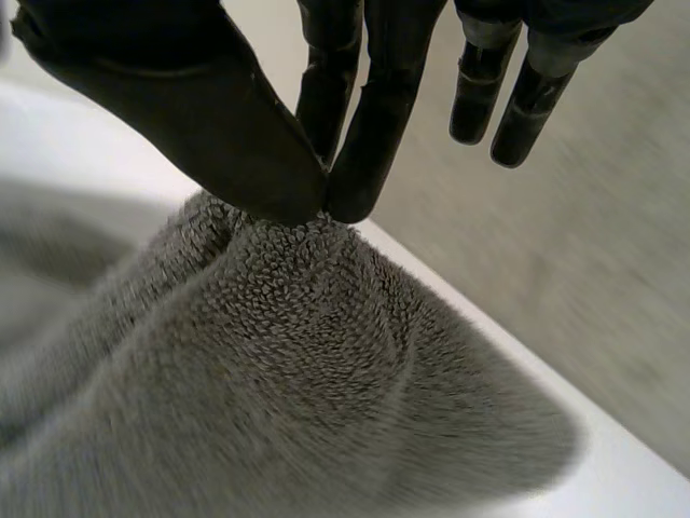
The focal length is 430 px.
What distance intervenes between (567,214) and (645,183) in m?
0.097

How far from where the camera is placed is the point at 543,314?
2.015 ft

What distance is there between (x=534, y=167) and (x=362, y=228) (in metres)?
0.299

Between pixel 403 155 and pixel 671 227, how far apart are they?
0.428 metres

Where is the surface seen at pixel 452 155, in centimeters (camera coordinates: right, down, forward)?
(19.0, -17.0, 72.6)

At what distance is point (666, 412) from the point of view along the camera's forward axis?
512mm

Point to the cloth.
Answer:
(291, 323)

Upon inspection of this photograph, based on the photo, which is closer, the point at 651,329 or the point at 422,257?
the point at 651,329

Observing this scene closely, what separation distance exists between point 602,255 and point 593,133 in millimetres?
169

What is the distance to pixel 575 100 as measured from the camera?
599mm

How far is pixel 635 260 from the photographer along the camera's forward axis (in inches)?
21.31

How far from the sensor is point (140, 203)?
21.12 inches

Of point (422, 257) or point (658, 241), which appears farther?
point (422, 257)

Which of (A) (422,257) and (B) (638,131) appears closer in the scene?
(B) (638,131)

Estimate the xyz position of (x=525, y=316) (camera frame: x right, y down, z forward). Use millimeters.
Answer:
(274, 91, 630)

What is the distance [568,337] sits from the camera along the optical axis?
23.20 inches

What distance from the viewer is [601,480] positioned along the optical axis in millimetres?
439

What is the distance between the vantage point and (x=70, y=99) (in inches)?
27.29
